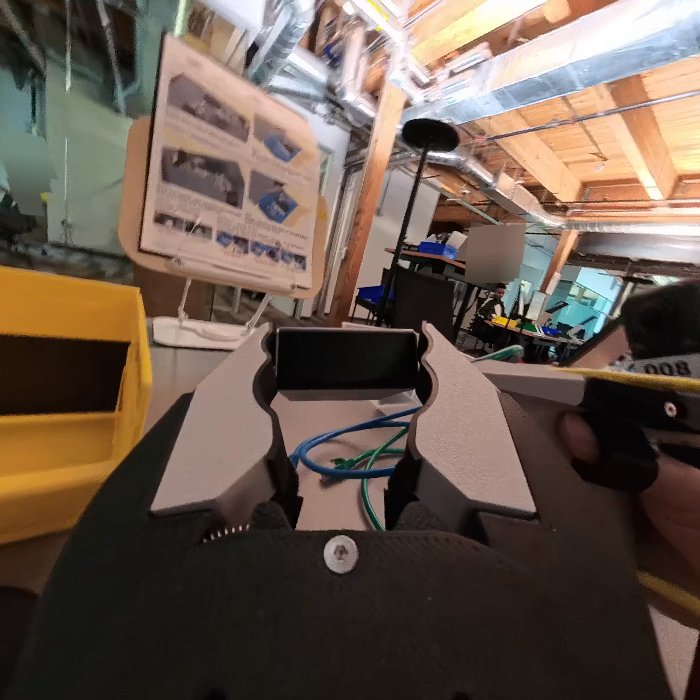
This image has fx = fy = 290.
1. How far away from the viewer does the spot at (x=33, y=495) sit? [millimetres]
Around 149 millimetres
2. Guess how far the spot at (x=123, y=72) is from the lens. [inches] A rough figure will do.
Around 176 inches
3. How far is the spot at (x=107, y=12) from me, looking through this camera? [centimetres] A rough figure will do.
Around 311 centimetres
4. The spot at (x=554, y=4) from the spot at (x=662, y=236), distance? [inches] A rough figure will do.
Around 180 inches
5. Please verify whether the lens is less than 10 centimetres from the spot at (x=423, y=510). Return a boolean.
True
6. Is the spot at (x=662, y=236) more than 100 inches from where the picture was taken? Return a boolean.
True
